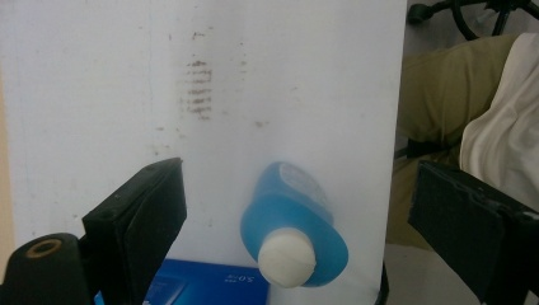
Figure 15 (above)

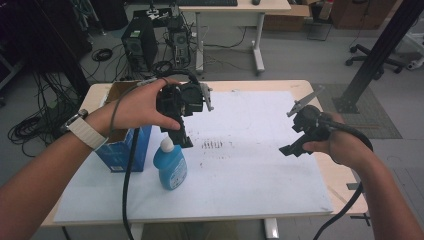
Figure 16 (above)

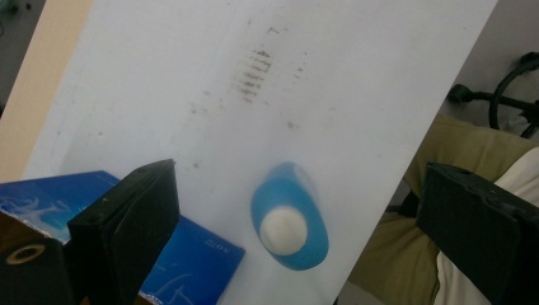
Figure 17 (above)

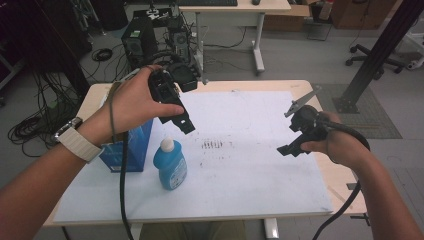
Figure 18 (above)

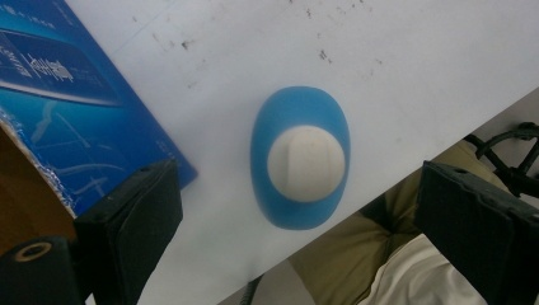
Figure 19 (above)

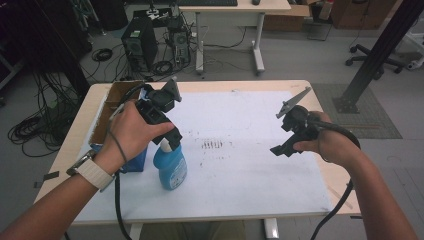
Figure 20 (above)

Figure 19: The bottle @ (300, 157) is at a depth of 0.109 meters.
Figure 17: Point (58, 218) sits 0.262 meters from the camera.
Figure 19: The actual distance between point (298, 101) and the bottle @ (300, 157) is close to 0.039 meters.
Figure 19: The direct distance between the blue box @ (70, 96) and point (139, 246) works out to 0.175 meters.
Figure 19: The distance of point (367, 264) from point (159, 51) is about 0.418 meters.
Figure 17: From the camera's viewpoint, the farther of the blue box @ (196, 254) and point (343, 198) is point (343, 198).
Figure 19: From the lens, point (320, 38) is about 0.286 meters away.
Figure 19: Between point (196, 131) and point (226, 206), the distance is 0.092 meters.
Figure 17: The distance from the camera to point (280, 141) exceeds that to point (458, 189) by 0.302 meters.
